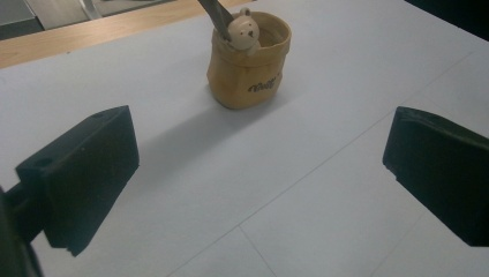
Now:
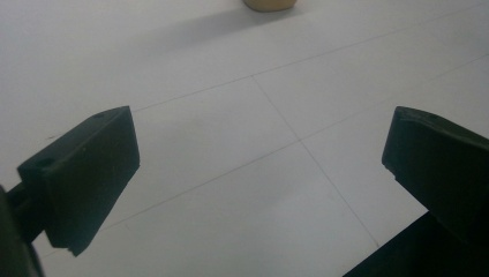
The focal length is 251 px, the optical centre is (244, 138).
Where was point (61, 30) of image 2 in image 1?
out of view
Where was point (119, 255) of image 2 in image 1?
out of view
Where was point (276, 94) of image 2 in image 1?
[274, 250]
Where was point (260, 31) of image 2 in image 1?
[239, 142]
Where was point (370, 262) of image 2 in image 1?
out of view
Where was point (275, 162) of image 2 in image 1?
out of view
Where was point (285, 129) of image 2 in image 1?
out of view
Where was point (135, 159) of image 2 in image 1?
on the gripper
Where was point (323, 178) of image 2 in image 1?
out of view
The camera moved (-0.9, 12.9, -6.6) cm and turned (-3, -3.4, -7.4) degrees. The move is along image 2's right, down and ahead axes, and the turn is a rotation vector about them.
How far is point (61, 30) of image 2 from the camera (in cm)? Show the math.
Match in image 1: out of view, so can't triangulate
Estimated depth ≈ 27.7 cm
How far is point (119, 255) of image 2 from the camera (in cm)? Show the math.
Match in image 1: out of view, so can't triangulate
Estimated depth ≈ 16.7 cm
